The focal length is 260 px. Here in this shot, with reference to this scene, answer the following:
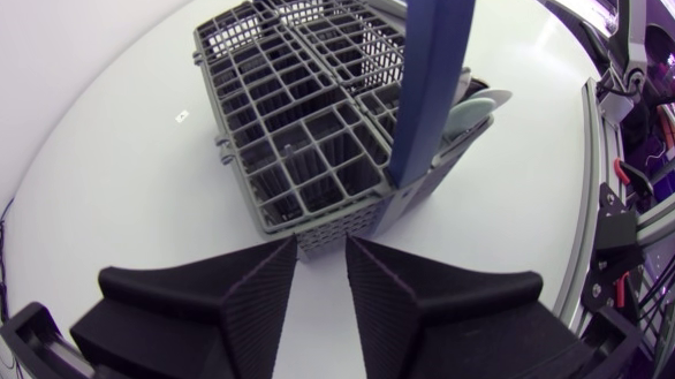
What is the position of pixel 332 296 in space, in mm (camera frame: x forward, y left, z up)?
(211, 3, -92)

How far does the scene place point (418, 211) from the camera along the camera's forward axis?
0.239m

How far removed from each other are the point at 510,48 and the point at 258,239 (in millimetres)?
508

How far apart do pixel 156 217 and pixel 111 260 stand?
9.0 centimetres

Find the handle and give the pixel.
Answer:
(431, 78)

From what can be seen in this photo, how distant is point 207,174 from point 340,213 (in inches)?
7.49

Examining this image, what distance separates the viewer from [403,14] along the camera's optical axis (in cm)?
34.5

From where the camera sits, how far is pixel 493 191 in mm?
245

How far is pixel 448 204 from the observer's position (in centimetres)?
24.1

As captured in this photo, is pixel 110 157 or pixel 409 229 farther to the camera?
pixel 110 157

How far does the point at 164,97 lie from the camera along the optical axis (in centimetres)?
31.1

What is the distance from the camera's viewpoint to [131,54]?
37.8 centimetres

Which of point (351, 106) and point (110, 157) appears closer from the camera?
point (351, 106)

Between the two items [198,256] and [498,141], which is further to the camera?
[498,141]

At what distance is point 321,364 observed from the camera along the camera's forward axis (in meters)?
0.186

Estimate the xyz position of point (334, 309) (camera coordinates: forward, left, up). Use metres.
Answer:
(0.207, 0.001, -0.102)

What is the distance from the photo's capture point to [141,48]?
0.382m

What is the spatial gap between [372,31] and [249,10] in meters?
0.114
